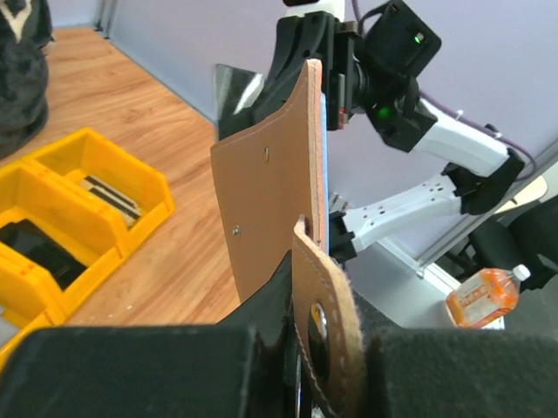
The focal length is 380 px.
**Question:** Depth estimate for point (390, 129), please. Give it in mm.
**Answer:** 428 mm

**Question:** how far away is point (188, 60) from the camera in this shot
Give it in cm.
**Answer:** 96.5 cm

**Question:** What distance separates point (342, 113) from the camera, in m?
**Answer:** 0.336 m

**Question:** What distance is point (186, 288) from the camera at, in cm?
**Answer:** 59.5 cm

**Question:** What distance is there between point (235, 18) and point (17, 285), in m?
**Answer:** 0.698 m

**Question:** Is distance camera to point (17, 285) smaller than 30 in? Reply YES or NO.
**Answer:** YES

